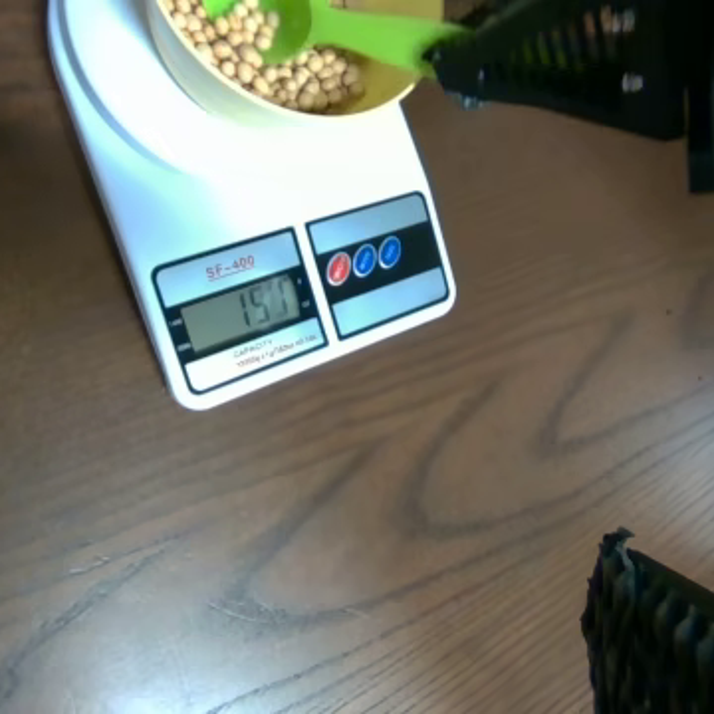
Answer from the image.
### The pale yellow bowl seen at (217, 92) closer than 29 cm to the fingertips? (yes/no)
Yes

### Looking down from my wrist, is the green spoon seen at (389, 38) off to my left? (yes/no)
No

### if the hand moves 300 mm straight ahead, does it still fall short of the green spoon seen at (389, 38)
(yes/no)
No

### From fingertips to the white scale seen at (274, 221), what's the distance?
20.9 cm

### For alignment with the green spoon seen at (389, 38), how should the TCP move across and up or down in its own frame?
Right by 3.5 cm / up by 7.3 cm

